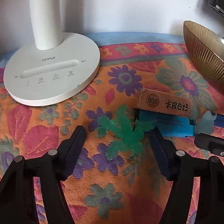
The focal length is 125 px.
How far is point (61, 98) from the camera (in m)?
0.131
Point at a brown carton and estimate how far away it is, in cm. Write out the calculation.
Position in the image: (166, 102)
Edge pixels: (161, 113), (164, 92)
Size in pixels = √((164 - 161)² + (113 - 92)²) = 21 px
True size ≈ 1.9 cm
Distance = focal length · true size / size in pixels = 125 · 1.9 / 21 = 11.3 cm
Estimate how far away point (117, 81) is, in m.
0.168
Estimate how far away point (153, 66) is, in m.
0.203
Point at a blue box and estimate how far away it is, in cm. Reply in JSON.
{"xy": [168, 124], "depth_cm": 12.6}
